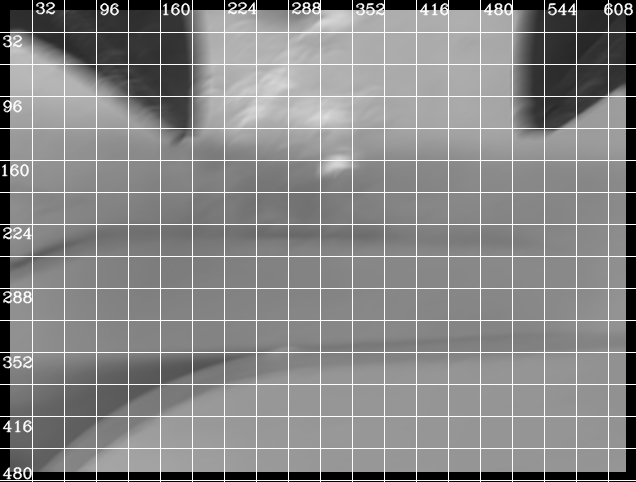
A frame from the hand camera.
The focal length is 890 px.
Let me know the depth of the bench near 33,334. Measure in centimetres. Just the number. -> 38.2
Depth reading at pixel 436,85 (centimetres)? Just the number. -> 47.5
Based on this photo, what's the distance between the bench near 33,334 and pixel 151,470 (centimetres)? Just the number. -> 16.6
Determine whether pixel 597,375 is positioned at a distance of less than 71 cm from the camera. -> yep
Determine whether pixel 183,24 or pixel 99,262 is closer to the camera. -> pixel 183,24
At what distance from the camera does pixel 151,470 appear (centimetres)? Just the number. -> 23.6
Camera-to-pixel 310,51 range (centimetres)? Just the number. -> 43.9
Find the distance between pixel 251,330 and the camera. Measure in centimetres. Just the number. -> 42.6
